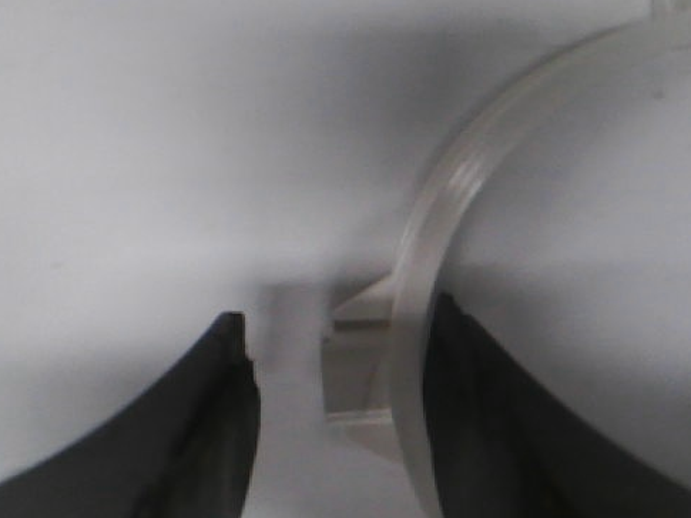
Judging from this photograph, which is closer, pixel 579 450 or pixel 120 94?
pixel 579 450

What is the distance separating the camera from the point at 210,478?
0.090 m

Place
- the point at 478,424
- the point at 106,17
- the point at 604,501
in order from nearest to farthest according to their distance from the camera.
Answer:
the point at 604,501
the point at 478,424
the point at 106,17

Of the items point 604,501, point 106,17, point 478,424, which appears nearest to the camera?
point 604,501

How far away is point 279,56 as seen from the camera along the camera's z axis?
13.0cm

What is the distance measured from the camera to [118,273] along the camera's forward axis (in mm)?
140

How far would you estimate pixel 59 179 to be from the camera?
136 millimetres

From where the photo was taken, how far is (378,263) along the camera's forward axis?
13.7 centimetres

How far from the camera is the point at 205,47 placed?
5.13 inches

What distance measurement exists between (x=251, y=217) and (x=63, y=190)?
0.037m

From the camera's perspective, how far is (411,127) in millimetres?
132

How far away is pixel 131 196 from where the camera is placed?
13.6 centimetres

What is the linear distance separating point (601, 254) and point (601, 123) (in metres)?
0.025

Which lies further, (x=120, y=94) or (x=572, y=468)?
(x=120, y=94)

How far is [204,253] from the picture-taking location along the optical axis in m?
0.138

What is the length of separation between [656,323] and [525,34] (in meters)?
0.062

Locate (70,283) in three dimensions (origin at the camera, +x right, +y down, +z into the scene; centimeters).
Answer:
(-5.5, 0.5, 14.0)

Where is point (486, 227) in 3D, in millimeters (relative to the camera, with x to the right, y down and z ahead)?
(27, -6, 136)

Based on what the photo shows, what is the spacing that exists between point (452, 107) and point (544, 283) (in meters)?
0.039

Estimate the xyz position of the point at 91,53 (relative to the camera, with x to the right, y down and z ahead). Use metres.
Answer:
(-0.048, -0.039, 0.131)

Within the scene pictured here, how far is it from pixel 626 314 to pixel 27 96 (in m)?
0.123

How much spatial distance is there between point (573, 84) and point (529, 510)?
0.252ft

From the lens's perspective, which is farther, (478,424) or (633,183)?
(633,183)
